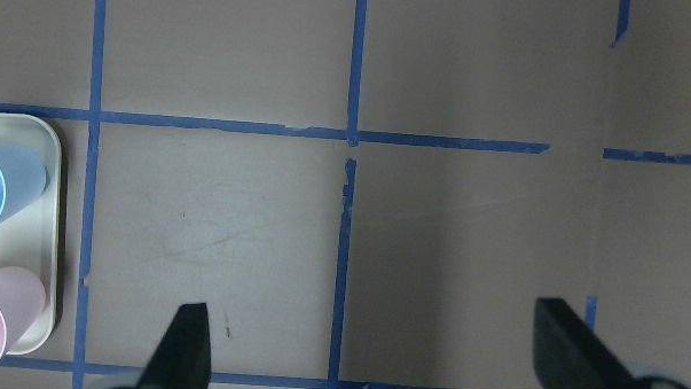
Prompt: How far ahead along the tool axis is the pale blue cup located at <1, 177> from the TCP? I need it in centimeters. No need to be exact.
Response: Approximately 25 centimeters

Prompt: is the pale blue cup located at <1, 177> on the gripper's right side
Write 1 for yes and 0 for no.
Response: 0

